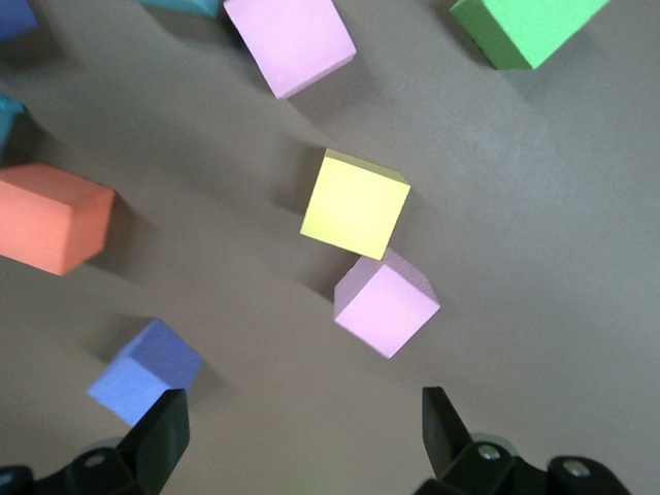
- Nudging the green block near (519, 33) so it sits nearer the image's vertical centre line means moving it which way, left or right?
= left
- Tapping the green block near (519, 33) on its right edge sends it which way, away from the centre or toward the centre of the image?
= toward the centre
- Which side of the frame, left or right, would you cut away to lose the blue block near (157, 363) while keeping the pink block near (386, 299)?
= left
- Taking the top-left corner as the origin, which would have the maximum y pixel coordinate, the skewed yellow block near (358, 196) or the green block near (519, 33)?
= the skewed yellow block
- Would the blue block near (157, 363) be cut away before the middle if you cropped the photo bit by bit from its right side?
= no
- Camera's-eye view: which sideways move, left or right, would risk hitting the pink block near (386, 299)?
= right
